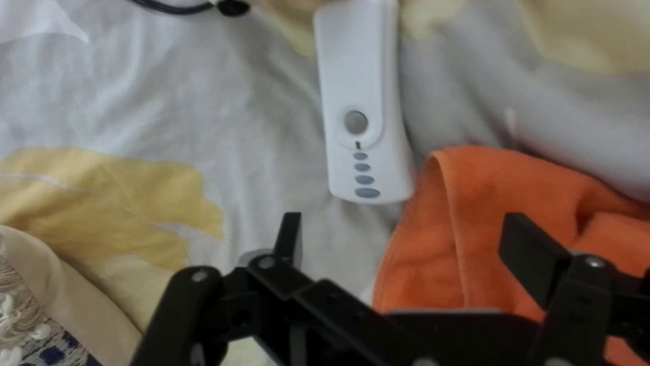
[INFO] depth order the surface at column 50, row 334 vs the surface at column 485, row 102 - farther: the surface at column 50, row 334
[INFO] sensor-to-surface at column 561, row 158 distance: 225 millimeters
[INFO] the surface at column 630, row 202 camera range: 225 millimeters
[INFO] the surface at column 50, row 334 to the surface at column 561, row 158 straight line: 390 millimeters
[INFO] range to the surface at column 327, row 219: 293 millimeters
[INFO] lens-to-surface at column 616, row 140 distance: 215 millimeters
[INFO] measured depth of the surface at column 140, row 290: 363 millimeters
